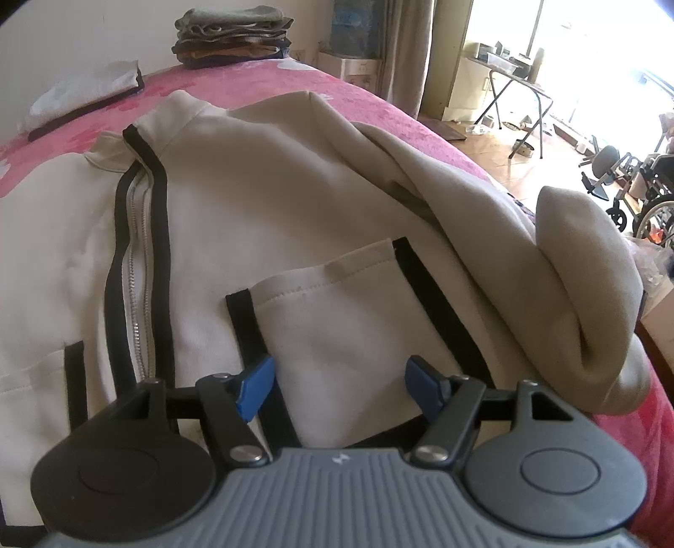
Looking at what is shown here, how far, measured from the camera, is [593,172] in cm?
123.8

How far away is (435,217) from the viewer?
0.669ft

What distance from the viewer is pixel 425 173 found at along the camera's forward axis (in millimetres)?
198

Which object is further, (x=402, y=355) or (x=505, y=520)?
(x=402, y=355)

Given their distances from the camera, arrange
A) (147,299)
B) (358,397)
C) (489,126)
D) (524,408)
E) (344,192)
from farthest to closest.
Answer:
(489,126)
(344,192)
(147,299)
(358,397)
(524,408)

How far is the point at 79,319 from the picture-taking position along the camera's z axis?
0.16 m

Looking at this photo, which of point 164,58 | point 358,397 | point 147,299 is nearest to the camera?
point 358,397

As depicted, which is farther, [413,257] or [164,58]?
[164,58]

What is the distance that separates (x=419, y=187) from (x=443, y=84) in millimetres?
1794

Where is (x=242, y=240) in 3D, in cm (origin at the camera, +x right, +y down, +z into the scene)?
(-6.4, -3.2, 20.0)

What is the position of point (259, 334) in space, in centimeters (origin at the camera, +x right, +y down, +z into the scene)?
(-4.2, 2.5, 16.2)

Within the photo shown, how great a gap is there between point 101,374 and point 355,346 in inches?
5.68

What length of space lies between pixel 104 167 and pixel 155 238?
161mm

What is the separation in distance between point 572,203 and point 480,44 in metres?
1.88

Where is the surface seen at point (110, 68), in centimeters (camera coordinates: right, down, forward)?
(-54.3, -52.2, 45.7)

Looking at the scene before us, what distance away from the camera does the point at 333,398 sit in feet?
0.47

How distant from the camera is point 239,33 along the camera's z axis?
0.49 metres

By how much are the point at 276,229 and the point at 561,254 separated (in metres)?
0.18

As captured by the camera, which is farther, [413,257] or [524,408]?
[413,257]

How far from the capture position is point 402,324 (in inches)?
6.43

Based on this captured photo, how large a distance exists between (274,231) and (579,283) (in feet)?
0.61

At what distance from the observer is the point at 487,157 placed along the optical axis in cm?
146.8

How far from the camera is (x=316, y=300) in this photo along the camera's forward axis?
0.570 feet
